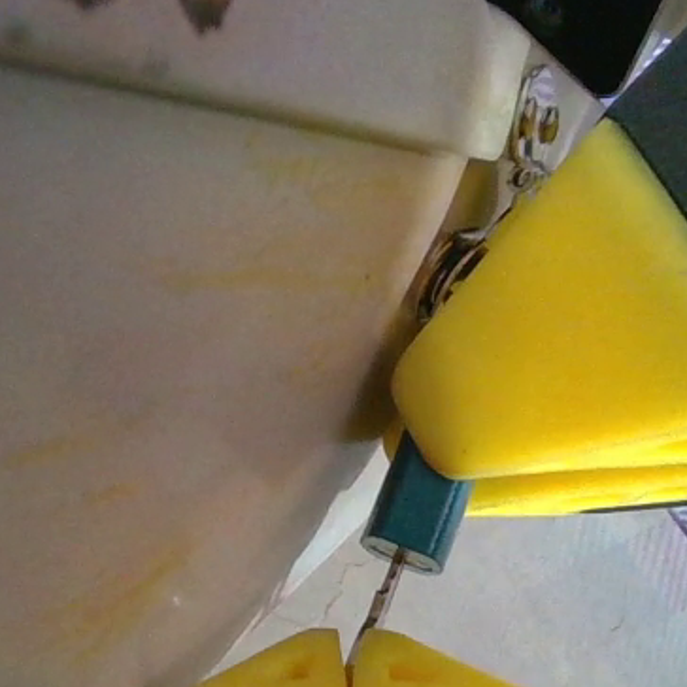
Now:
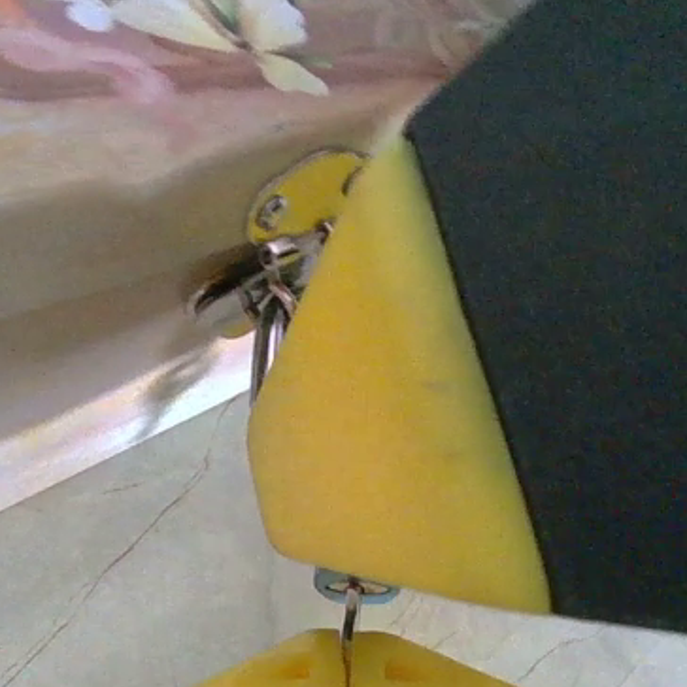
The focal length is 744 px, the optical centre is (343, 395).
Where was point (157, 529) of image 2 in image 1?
out of view
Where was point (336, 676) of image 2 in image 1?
on the gripper
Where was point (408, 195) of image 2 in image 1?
moved
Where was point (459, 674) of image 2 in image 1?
on the gripper
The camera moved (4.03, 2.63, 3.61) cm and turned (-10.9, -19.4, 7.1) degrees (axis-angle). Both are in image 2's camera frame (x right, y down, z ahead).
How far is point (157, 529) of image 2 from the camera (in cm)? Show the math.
Same point in image 1: out of view, so can't triangulate
Depth: about 14.2 cm
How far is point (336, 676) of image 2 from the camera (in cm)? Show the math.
Same point in image 1: it moves with the camera, so can't triangulate
Depth: about 7.8 cm
